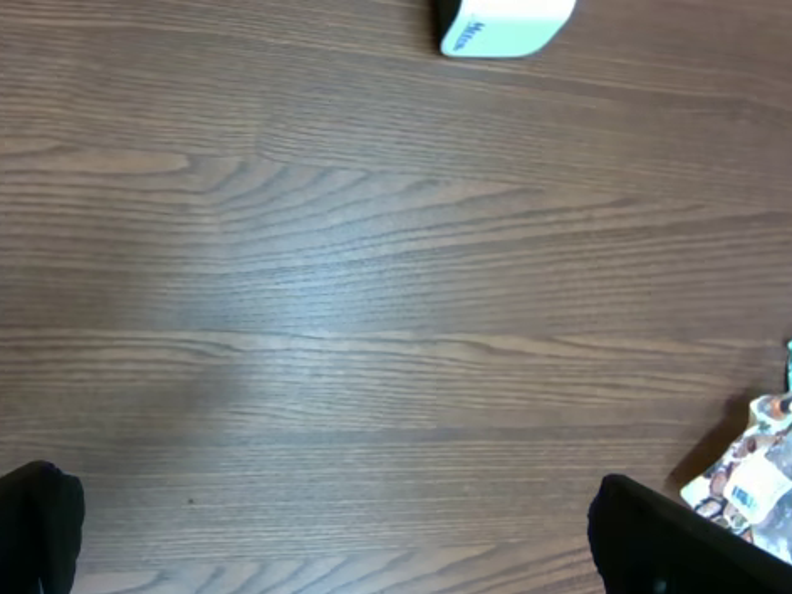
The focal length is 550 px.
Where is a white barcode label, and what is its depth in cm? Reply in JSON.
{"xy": [757, 485], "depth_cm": 44.6}
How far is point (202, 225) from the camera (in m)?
0.38
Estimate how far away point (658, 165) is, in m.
0.47
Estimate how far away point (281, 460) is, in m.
0.39
